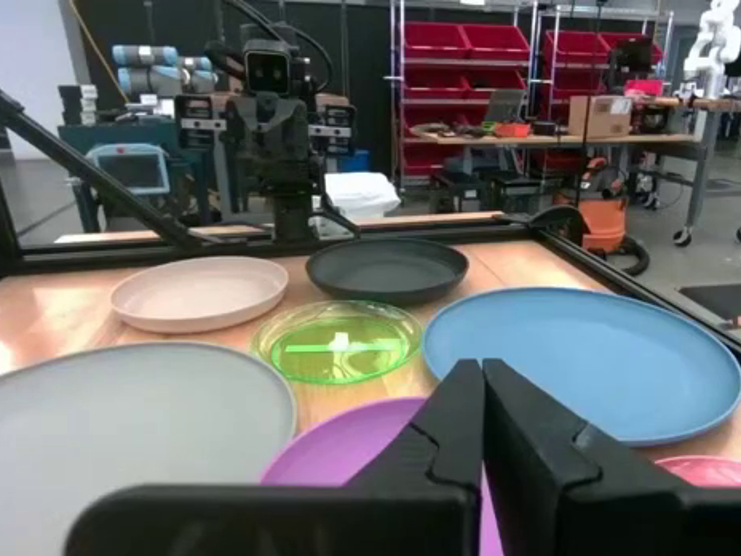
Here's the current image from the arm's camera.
For the translucent green plate at pixel <331, 342> versus the purple plate at pixel <340, 444> in the camera frame, the vertical direction is up.
Since the large grey plate at pixel <114, 417> won't move, the purple plate at pixel <340, 444> must go to the left in the image to meet it.
From the camera's view, relative to the translucent green plate at pixel <331, 342>, the large grey plate at pixel <114, 417> is on the left.
